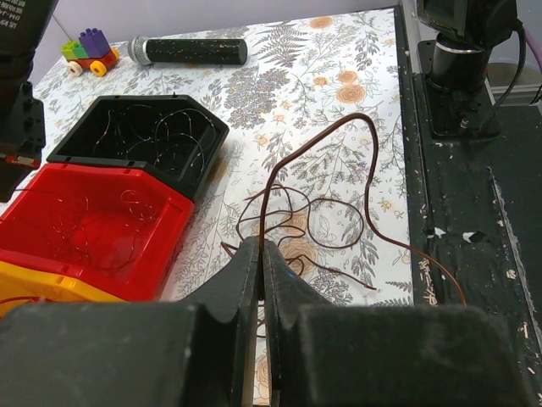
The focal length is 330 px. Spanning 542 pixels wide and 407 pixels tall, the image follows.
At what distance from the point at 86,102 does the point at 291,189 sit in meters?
0.457

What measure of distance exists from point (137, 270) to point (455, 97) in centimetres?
41.5

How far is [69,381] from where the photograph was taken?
2.9 cm

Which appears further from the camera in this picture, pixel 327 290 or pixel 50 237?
pixel 50 237

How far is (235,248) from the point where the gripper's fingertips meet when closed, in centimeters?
21.0

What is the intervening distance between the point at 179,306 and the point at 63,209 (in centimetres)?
43.6

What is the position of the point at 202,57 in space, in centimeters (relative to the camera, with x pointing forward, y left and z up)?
(56.8, 10.6, 25.6)

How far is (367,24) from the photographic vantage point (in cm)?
55.8

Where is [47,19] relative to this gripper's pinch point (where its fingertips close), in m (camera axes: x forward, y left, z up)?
(0.032, 0.119, 0.122)

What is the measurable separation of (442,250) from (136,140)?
387mm

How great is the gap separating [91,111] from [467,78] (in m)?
0.468

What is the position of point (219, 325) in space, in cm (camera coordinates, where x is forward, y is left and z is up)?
(4.1, 0.5, -1.5)

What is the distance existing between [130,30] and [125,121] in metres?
0.428

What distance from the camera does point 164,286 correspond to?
346 mm

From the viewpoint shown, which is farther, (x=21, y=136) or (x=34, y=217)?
(x=34, y=217)

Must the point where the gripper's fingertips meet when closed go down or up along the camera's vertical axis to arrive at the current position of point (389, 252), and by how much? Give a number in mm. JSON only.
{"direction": "down", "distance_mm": 26}

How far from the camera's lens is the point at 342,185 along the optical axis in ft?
1.231

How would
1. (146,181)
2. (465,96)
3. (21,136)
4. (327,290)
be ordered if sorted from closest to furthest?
(21,136)
(327,290)
(146,181)
(465,96)

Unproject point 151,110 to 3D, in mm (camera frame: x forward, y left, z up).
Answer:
(423, 145, 122)

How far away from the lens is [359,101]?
0.450m

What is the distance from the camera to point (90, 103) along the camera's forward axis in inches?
23.47

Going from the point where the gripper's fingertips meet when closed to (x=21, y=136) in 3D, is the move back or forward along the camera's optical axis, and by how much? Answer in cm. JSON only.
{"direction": "forward", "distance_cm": 7.1}

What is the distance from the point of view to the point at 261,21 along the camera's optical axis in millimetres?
676

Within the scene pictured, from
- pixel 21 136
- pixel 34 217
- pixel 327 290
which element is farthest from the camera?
pixel 34 217

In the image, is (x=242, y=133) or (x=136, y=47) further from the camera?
(x=136, y=47)

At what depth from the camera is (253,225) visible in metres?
0.368

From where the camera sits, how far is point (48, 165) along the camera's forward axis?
0.380 meters
